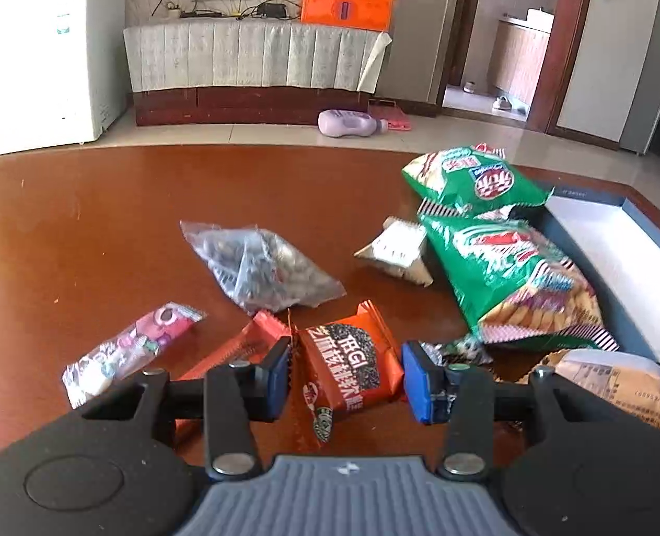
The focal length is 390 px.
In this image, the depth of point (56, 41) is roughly 1.102 m.
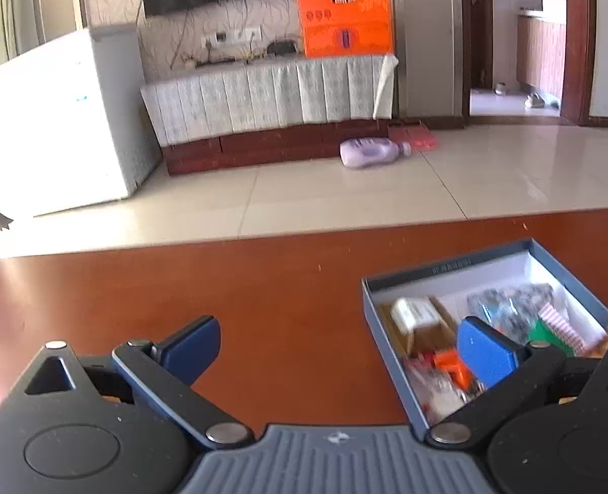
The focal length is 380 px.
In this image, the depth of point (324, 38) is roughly 1.508 m.
